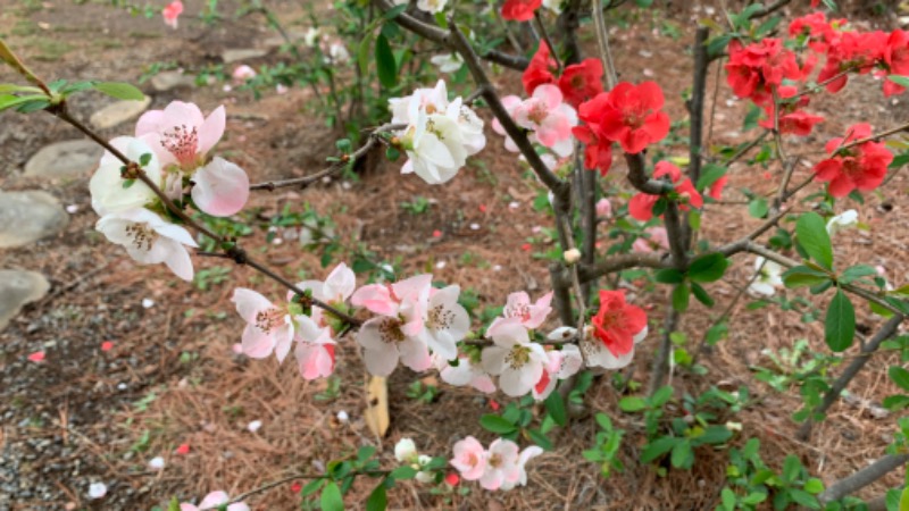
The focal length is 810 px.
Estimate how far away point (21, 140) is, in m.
1.21
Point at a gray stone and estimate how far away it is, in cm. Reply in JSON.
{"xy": [65, 159], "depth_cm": 116.2}
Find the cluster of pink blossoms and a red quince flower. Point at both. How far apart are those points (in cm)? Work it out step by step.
Cluster of pink blossoms: pixel (175, 176), depth ~ 33.4 cm
Red quince flower: pixel (853, 162), depth ~ 47.3 cm
Gap in the image plane ~ 34.9 cm
Depth gap = 47.3 - 33.4 = 13.9 cm
Straight-line distance = sqrt(gap in the image plane**2 + depth gap**2) = sqrt(34.9**2 + 13.9**2) = 37.6 cm
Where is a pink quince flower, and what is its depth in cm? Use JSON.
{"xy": [192, 152], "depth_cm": 33.7}
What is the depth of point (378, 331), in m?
0.39
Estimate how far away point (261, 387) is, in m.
0.80
